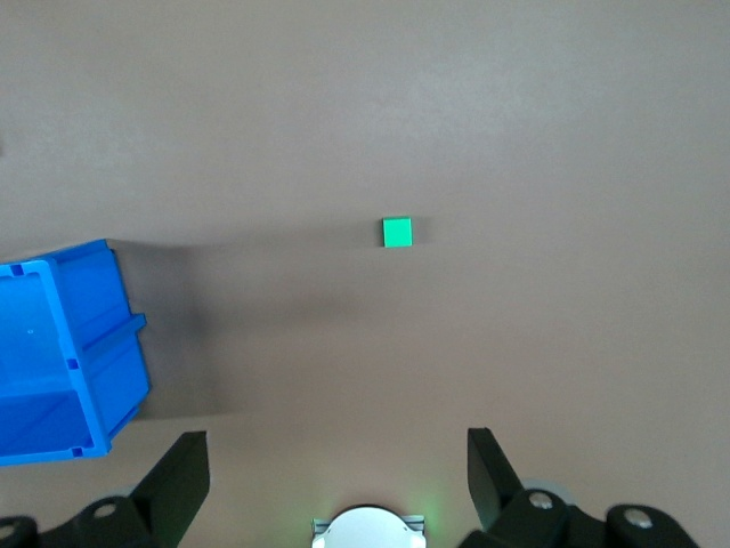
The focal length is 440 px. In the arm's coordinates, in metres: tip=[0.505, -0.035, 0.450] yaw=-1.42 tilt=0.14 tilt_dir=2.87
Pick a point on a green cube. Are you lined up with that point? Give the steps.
Green cube: pixel (395, 232)
Going straight down, the gripper lands at: (376, 237)
Gap right in the picture ≈ 0.025 m
Gap up in the picture ≈ 0.011 m
Picture right, in the arm's axes = (cos(yaw), sin(yaw)) = (cos(-1.42), sin(-1.42)) = (0.150, -0.989)
Picture up, in the arm's axes = (-sin(yaw), cos(yaw)) = (0.989, 0.150)
Move = gap right · picture right + gap up · picture up = 0.025 · (0.150, -0.989) + 0.011 · (0.989, 0.150) = (0.015, -0.023) m
Goal = tip + move = (0.505, -0.035) + (0.015, -0.023) = (0.520, -0.058) m
Distance to move = √(0.015² + (-0.023)²) = 0.027 m
Lined up (within 0.02 m)? 0.027 ≥ 0.02, so no
